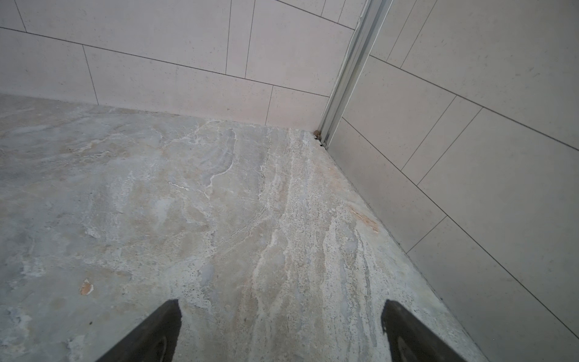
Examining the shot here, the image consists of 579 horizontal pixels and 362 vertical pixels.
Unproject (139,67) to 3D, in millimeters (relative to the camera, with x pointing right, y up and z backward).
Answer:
(-254, 179, -348)

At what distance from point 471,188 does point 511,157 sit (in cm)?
4.6

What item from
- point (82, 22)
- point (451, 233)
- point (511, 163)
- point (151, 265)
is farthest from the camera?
point (82, 22)

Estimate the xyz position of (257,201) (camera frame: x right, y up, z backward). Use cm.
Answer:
(-4.2, -2.7, -26.9)

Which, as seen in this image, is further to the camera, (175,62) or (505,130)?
(175,62)

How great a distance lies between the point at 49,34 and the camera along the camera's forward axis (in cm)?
29.5

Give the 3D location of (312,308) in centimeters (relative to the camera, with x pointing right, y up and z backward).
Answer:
(2.1, -11.0, -18.6)

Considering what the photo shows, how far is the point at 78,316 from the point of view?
134 mm

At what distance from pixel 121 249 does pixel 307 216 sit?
0.20m

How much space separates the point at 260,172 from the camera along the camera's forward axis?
32.1 cm

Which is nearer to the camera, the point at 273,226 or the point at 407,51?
the point at 273,226

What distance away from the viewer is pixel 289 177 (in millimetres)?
332

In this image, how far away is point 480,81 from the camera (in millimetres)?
261

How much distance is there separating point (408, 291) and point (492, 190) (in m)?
0.14

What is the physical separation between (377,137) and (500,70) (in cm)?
16.8

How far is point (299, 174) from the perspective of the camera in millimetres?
349

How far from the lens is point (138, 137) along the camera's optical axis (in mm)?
306

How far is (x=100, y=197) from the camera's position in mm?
210

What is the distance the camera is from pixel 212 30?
0.36m

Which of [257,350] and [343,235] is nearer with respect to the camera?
[257,350]

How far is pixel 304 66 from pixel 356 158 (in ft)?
0.68

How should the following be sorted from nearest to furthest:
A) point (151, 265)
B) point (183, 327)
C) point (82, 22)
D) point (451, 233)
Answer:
point (183, 327) < point (151, 265) < point (451, 233) < point (82, 22)

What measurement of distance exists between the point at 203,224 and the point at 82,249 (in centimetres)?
10.0
